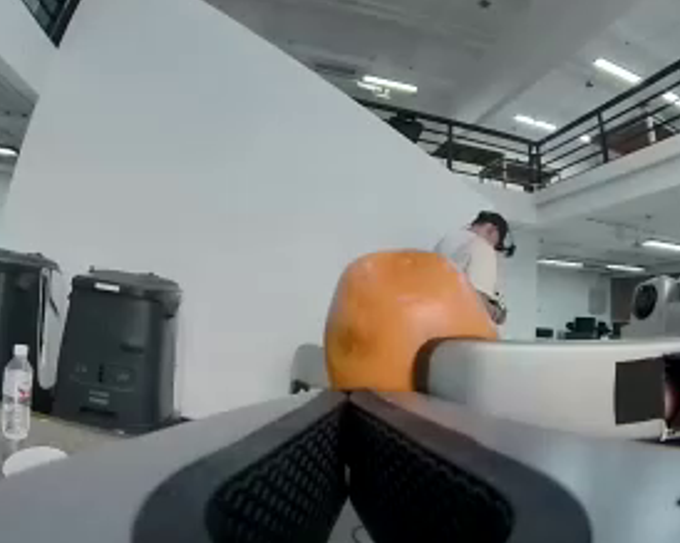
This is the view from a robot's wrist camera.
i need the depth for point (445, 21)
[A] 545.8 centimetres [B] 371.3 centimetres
[A]
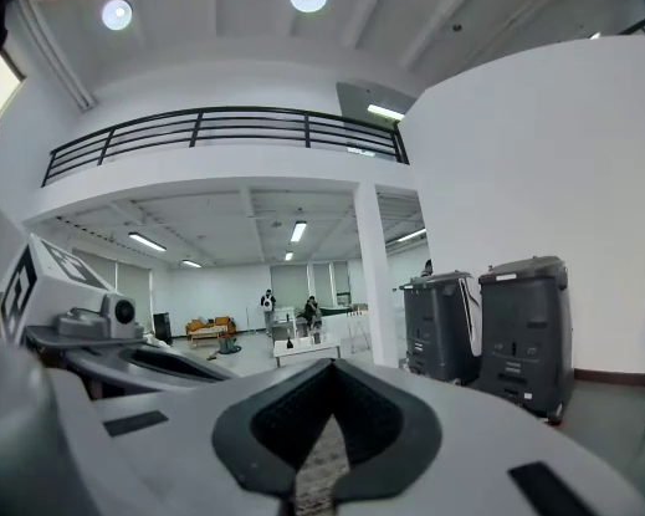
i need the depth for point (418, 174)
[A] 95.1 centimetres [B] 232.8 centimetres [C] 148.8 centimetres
[B]
